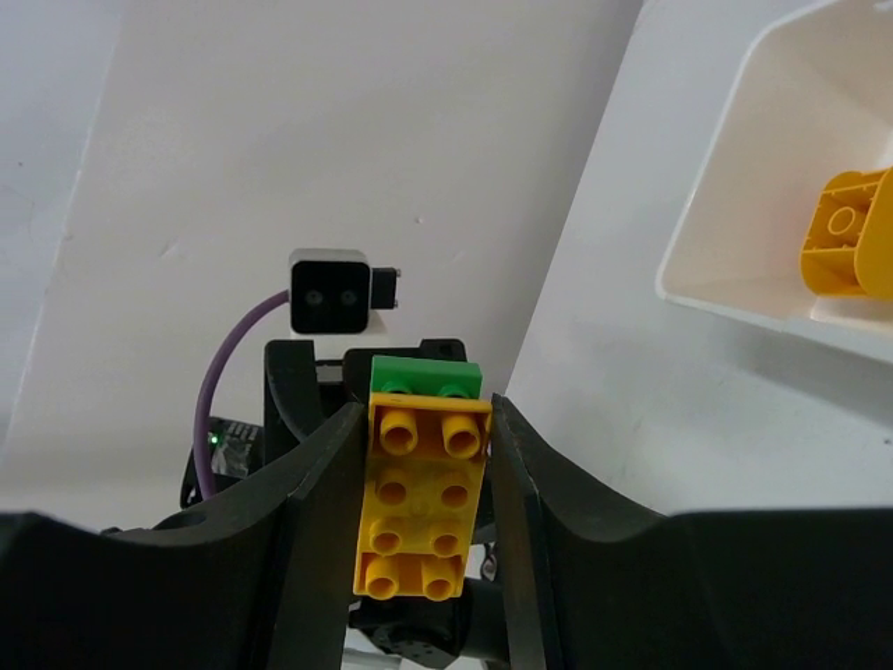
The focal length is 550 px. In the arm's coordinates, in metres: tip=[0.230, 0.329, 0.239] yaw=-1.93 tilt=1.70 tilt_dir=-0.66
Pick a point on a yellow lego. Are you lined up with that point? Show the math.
Yellow lego: at (426, 459)
Going straight down, the gripper lands at: (429, 410)
Offset right in the image ≈ -0.007 m
Offset up in the image ≈ -0.011 m
Image right, in the arm's axes = (cos(yaw), sin(yaw)) = (cos(-1.93), sin(-1.93)) = (-0.352, -0.936)
Image up, in the arm's axes = (-sin(yaw), cos(yaw)) = (0.936, -0.352)
Move = offset right × image right + offset up × image up = -0.007 × (-0.352, -0.936) + (-0.011) × (0.936, -0.352) = (-0.008, 0.010) m
Target = tip + move = (0.230, 0.329) + (-0.008, 0.010) = (0.222, 0.339) m
Distance to move = √((-0.008)² + 0.010²) = 0.013 m
Lined up (within 0.02 m)? 0.013 < 0.02, so yes
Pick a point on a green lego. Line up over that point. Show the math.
Green lego: at (395, 376)
Going straight down, the gripper lands at: (429, 410)
Offset right in the image ≈ 0.002 m
Offset up in the image ≈ 0.007 m
Image right, in the arm's axes = (cos(yaw), sin(yaw)) = (cos(-1.93), sin(-1.93)) = (-0.352, -0.936)
Image up, in the arm's axes = (-sin(yaw), cos(yaw)) = (0.936, -0.352)
Move = offset right × image right + offset up × image up = 0.002 × (-0.352, -0.936) + 0.007 × (0.936, -0.352) = (0.006, -0.004) m
Target = tip + move = (0.230, 0.329) + (0.006, -0.004) = (0.236, 0.325) m
Distance to move = √(0.006² + (-0.004)²) = 0.007 m
Lined up before the move (within 0.02 m)? 0.007 < 0.02, so yes
